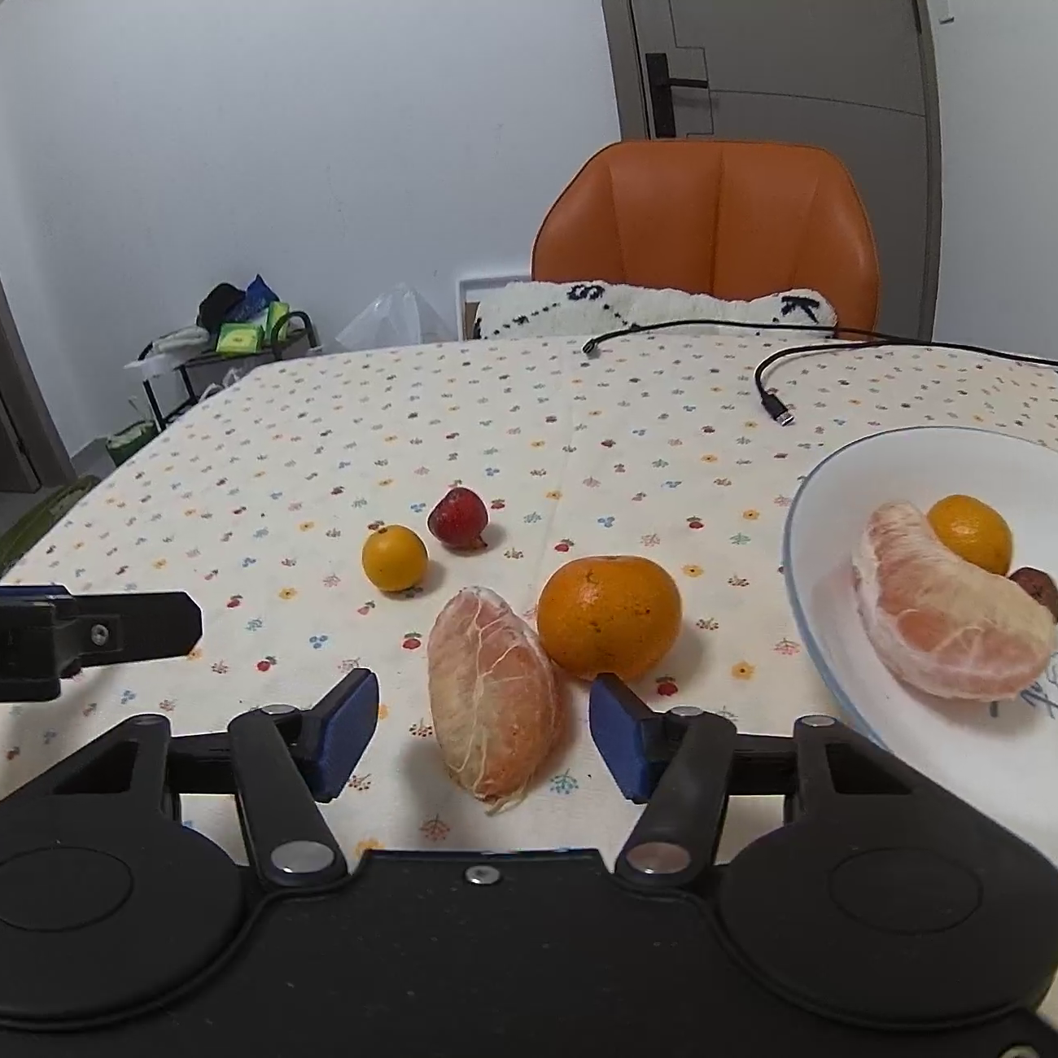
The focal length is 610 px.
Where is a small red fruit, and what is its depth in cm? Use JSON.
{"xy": [457, 518], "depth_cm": 24.2}
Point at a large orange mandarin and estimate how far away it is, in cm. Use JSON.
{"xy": [609, 617], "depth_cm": 16.4}
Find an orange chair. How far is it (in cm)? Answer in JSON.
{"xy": [706, 220], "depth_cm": 70.7}
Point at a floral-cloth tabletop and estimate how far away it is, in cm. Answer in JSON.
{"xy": [303, 456], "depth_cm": 34.9}
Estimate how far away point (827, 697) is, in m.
0.162
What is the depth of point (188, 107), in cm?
142.2
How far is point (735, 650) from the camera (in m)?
0.185
